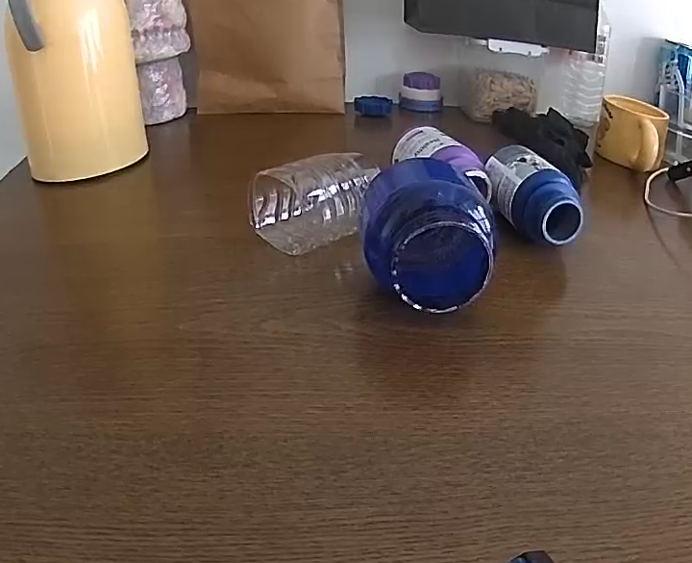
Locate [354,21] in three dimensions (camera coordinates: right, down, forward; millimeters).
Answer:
(24, -375, 798)

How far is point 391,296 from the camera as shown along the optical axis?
399 mm

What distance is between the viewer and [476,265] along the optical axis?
351 mm

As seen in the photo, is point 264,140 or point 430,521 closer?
point 430,521

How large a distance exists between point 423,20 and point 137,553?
68.4 centimetres

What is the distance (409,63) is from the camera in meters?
0.834

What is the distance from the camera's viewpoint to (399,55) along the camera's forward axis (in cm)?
82.7

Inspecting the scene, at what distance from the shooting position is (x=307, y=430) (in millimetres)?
289

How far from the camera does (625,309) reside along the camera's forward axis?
0.404 m

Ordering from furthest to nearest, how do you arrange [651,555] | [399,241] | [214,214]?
[214,214], [399,241], [651,555]

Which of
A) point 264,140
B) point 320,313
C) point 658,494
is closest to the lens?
point 658,494

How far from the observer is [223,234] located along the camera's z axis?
1.544 ft

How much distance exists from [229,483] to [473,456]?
12.0cm

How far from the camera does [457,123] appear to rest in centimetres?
77.4

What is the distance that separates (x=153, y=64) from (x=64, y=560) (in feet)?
2.186

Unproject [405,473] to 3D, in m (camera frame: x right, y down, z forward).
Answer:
(0.029, 0.089, 0.268)

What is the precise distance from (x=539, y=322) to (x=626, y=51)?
0.673m

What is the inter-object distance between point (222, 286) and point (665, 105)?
0.704 meters

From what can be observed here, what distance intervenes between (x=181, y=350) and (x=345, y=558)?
16.8 centimetres

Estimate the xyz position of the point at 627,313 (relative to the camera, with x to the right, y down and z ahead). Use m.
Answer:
(0.208, 0.016, 0.401)

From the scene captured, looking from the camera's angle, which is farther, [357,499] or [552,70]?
[552,70]

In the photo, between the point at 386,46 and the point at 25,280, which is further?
the point at 386,46

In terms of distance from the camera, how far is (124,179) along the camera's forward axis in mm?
582
